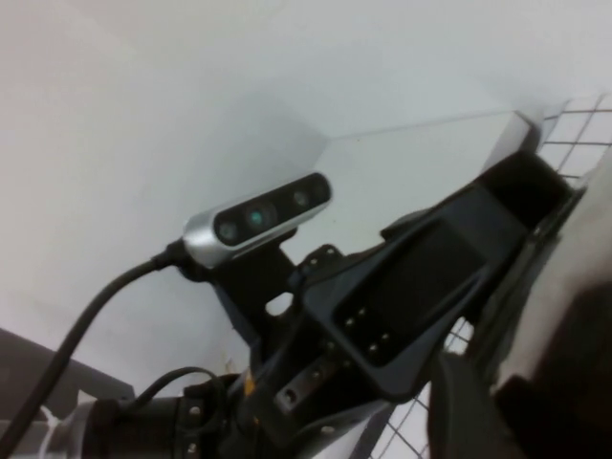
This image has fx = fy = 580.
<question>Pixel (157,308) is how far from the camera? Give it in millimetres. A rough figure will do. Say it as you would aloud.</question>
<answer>one thousand one hundred forty-eight millimetres</answer>
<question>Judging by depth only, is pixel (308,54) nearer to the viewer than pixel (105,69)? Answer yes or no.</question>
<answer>yes</answer>
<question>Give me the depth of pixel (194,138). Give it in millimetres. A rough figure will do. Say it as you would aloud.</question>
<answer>one thousand eighty-nine millimetres</answer>
